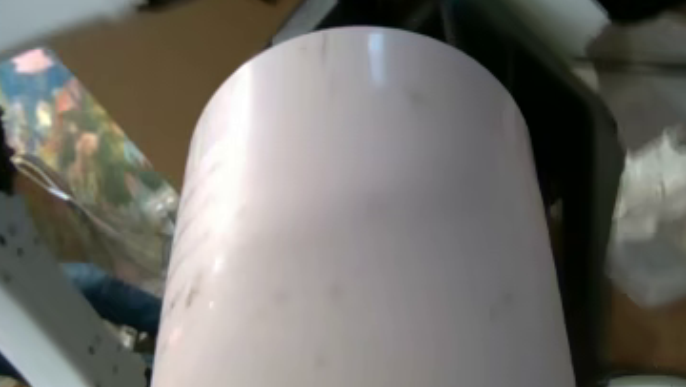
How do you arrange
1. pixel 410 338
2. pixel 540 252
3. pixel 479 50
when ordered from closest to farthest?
pixel 410 338 < pixel 540 252 < pixel 479 50

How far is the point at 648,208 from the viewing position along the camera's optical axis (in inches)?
20.89

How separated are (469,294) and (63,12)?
0.236 meters

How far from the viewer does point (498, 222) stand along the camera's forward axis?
0.090 meters

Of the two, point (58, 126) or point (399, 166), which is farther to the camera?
point (58, 126)

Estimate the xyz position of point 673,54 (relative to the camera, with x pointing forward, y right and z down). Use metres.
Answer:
(0.639, 0.348, -0.146)

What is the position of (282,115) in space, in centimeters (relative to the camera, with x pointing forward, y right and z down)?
(9.7, -0.9, -1.2)

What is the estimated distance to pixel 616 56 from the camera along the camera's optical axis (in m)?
0.719

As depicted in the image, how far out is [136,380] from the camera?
48.0 cm

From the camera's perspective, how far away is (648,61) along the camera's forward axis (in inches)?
27.07

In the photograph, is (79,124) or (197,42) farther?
(79,124)

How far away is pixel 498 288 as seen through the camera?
0.271ft

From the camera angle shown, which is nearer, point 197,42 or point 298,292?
point 298,292

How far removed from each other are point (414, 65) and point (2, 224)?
0.359 meters

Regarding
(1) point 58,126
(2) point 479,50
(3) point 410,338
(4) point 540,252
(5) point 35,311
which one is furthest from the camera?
(1) point 58,126

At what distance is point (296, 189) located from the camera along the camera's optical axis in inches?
3.46

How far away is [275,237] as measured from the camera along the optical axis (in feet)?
0.276

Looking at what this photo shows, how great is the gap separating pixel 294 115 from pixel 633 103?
2.308 ft

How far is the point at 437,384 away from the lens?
7.1 cm

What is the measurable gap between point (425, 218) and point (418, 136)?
0.015m

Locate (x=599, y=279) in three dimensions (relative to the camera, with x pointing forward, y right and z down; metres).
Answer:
(0.142, 0.060, 0.020)

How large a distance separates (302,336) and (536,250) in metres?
0.040

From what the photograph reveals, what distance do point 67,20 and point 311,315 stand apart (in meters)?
0.229
